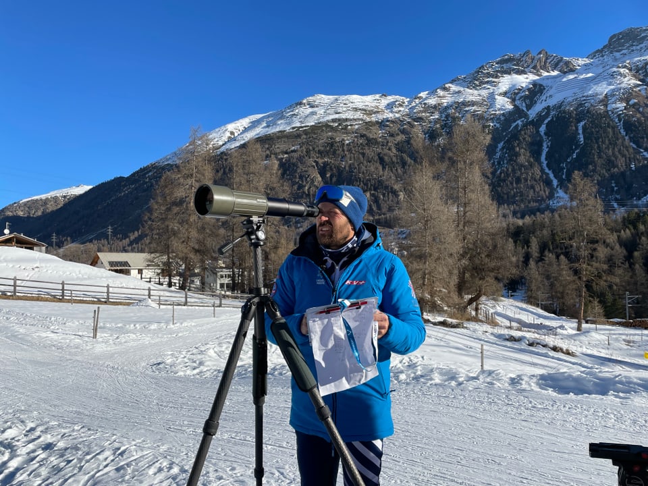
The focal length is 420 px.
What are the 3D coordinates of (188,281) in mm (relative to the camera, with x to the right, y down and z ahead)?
(-10234, 2884, 31578)

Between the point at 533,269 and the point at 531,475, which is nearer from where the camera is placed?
the point at 531,475

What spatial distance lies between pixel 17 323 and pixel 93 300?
8.75m

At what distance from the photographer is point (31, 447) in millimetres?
3771

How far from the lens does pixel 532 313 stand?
1559 inches

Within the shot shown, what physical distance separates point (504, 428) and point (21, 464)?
4850mm

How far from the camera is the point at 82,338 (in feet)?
40.7

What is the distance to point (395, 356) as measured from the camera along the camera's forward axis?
9.43m

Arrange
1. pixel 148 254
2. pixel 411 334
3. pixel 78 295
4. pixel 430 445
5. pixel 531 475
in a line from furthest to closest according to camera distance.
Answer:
pixel 148 254 → pixel 78 295 → pixel 430 445 → pixel 531 475 → pixel 411 334

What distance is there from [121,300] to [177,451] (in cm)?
2233

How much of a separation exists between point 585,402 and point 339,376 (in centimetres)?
597

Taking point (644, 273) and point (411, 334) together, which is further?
point (644, 273)

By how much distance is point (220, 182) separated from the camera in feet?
111

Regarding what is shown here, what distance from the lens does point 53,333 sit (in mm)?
12836

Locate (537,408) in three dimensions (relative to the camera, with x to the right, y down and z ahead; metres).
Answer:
(2.93, 2.27, 5.73)

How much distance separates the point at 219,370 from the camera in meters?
8.72

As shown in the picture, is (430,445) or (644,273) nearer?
(430,445)

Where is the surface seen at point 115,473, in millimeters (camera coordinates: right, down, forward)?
(-1662, 1839, 3332)

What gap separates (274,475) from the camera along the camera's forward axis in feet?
11.2

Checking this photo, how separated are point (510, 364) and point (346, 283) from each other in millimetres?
10225

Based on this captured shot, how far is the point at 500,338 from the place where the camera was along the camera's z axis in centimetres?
1800

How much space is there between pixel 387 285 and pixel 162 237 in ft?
102

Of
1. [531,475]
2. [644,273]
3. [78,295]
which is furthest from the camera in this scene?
[644,273]
